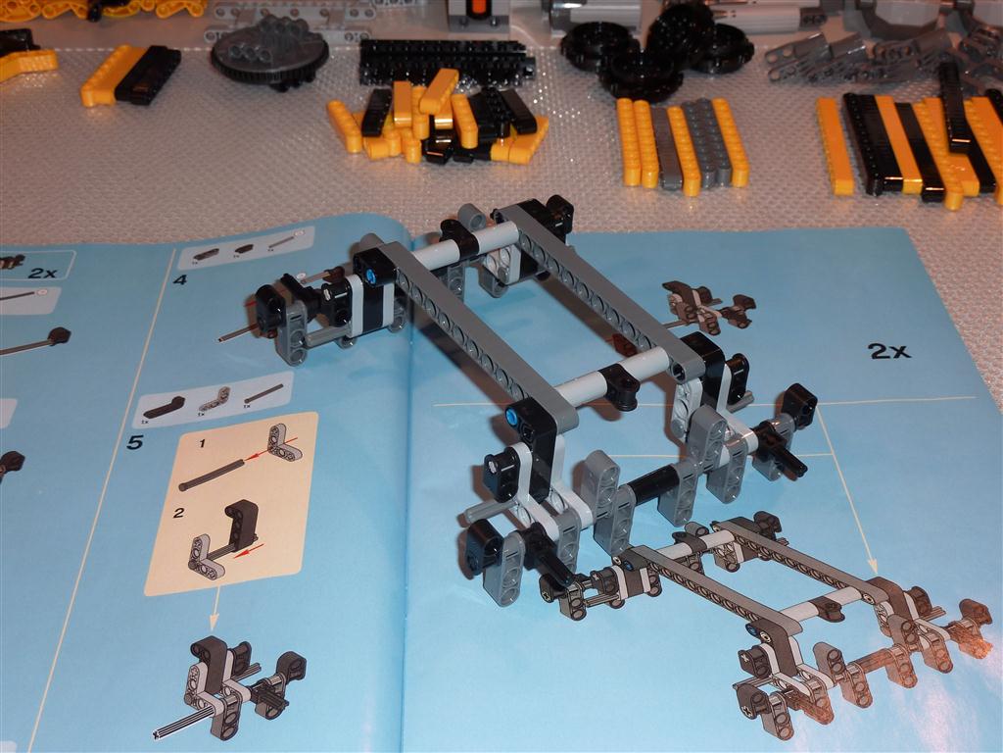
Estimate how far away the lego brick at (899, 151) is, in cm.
63.3
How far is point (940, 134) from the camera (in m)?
0.629
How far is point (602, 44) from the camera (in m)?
0.695
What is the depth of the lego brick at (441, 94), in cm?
64.5
